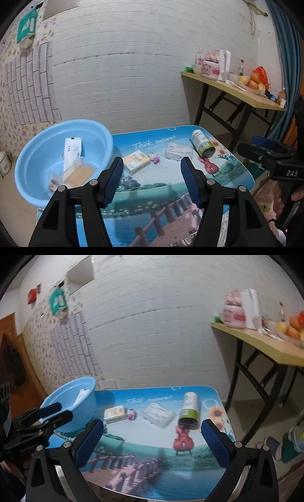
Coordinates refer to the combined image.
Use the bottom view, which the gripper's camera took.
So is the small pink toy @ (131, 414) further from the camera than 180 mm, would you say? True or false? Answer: true
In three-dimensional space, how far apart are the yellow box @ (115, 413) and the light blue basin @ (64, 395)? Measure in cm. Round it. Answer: about 28 cm
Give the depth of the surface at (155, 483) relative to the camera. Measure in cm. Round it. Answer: about 16 cm
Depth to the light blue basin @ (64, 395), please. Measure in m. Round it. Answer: about 0.39 m
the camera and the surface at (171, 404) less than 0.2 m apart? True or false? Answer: false
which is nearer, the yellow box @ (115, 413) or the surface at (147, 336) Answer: the yellow box @ (115, 413)
